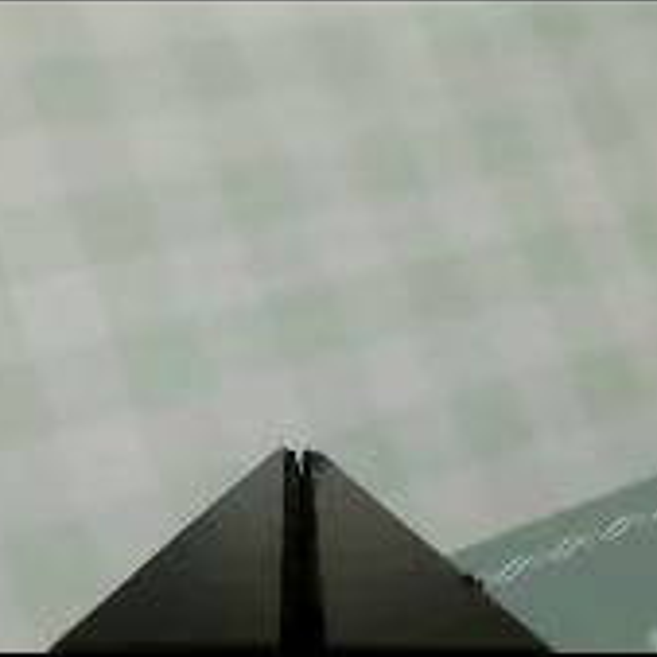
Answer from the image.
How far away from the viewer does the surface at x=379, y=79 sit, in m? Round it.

0.51 m

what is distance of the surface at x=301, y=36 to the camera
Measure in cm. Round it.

50 cm

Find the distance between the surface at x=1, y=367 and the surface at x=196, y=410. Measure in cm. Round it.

9 cm

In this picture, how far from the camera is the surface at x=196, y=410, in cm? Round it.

44 cm

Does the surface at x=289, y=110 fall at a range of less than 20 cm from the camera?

no

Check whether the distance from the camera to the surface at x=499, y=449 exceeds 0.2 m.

yes

